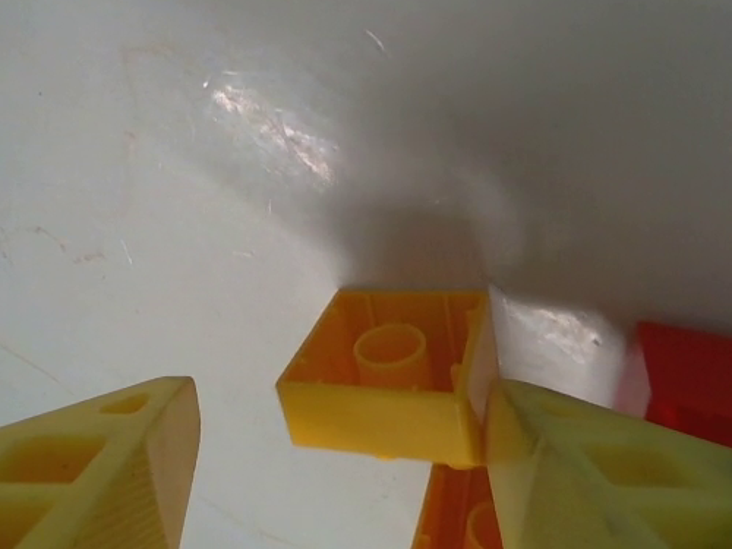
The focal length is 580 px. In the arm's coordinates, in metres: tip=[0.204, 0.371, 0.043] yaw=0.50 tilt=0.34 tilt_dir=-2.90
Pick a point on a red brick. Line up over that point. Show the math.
Red brick: pixel (718, 391)
Spot straight below the gripper: (342, 406)
Error right in the image ~ 0.055 m
Error up in the image ~ 0.009 m
Image right, in the arm's axes = (cos(yaw), sin(yaw)) = (cos(0.50), sin(0.50)) = (0.878, 0.479)
Image up, in the arm's axes = (-sin(yaw), cos(yaw)) = (-0.479, 0.878)
Move = error right * image right + error up * image up = 0.055 * (0.878, 0.479) + 0.009 * (-0.479, 0.878) = (0.044, 0.034) m
New position = tip + move = (0.204, 0.371) + (0.044, 0.034) = (0.248, 0.405) m
Distance to move = sqrt(0.044**2 + 0.034**2) = 0.056 m
Lined up before moving (within 0.02 m)? 0.056 >= 0.02, so no
